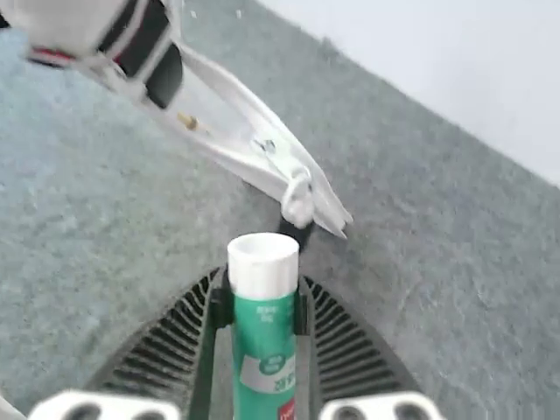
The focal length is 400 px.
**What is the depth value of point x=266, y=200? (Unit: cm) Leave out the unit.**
44.4

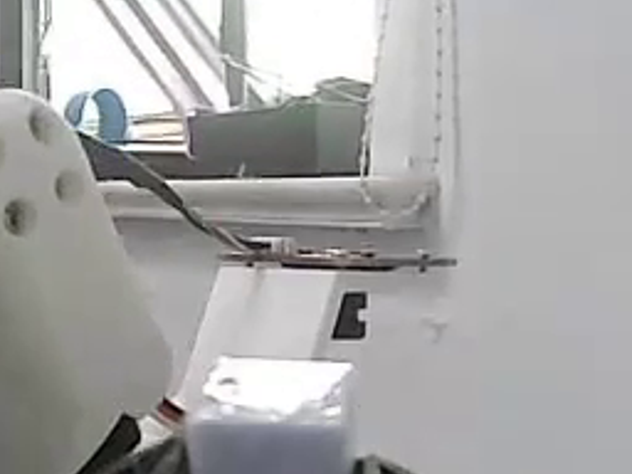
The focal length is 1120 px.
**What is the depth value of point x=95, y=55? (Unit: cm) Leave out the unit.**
147.3

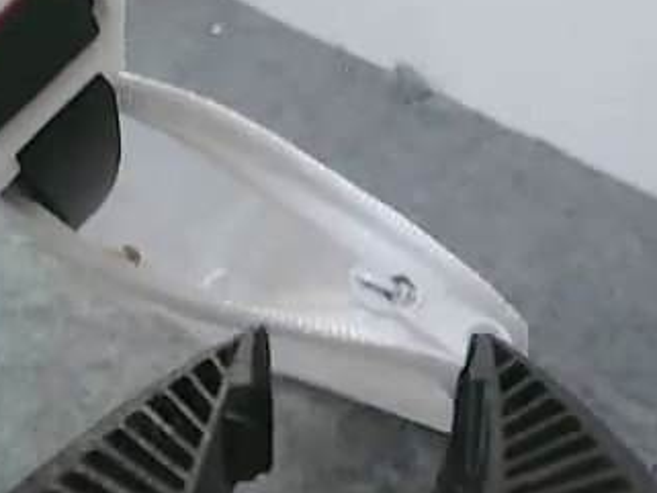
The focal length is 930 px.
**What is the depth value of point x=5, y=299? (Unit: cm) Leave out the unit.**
38.0

